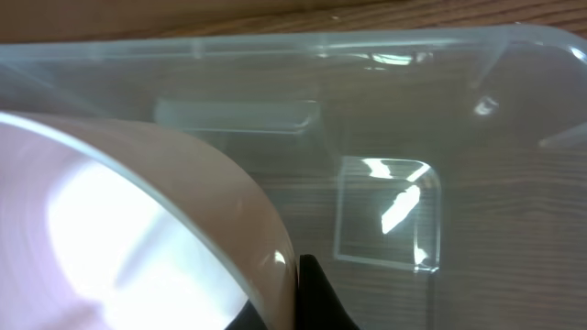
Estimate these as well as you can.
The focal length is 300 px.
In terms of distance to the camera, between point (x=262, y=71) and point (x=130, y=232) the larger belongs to point (x=262, y=71).
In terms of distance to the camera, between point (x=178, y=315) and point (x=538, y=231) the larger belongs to point (x=538, y=231).
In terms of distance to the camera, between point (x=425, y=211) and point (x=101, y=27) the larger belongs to point (x=101, y=27).
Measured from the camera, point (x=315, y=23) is 266 mm away.
